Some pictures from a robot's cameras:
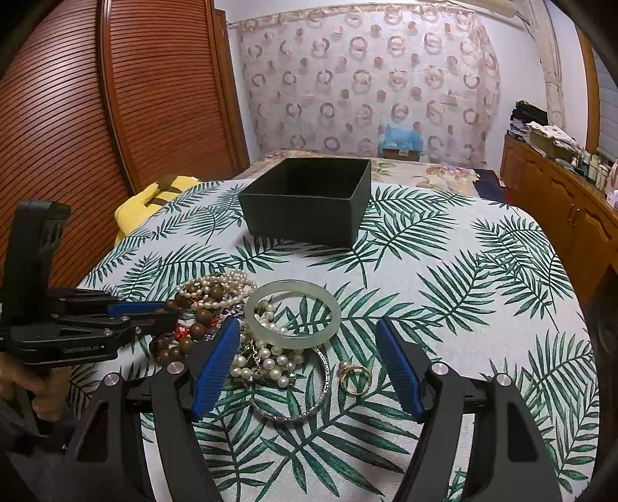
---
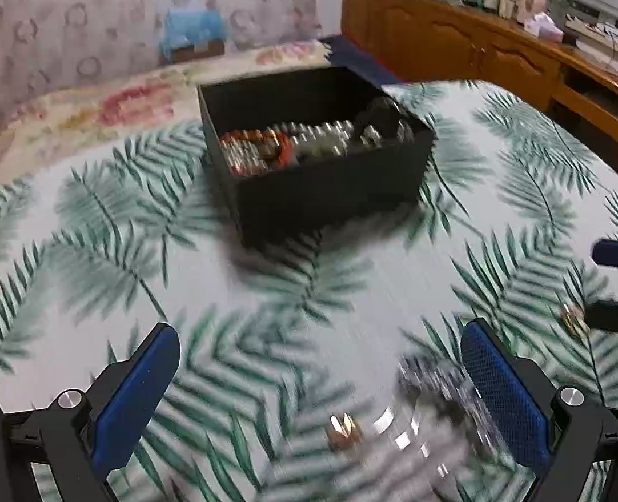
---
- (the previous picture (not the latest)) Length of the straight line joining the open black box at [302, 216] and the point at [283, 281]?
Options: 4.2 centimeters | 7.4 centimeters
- 7.4 centimeters
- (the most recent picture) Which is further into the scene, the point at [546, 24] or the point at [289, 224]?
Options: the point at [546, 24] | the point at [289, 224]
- the point at [546, 24]
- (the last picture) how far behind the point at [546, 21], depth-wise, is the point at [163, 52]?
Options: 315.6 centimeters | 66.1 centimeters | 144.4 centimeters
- 66.1 centimeters
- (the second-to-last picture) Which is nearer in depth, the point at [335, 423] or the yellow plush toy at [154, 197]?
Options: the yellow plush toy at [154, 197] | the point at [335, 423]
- the point at [335, 423]
